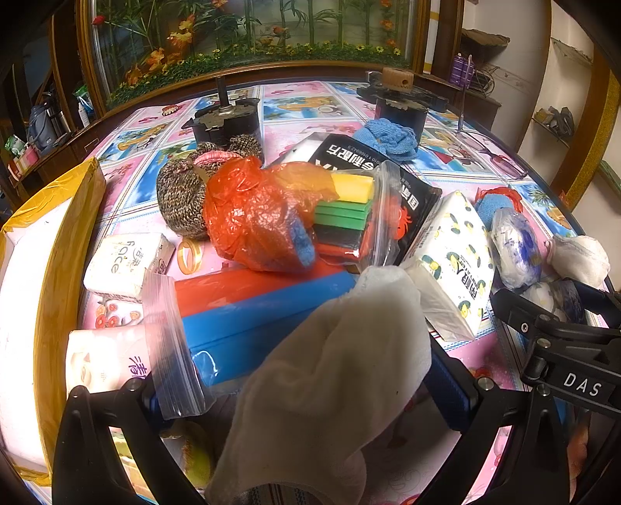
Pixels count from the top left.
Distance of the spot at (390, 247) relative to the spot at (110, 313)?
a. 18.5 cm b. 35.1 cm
a
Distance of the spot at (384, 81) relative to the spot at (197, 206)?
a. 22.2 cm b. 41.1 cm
a
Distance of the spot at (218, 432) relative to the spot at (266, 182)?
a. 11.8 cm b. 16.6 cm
a
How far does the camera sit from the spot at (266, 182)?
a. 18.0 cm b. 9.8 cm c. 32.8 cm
b
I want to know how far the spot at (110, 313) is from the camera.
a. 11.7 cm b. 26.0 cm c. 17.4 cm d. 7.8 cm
a
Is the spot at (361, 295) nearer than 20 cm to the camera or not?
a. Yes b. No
a
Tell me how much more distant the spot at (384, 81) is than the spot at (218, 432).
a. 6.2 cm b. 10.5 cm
b
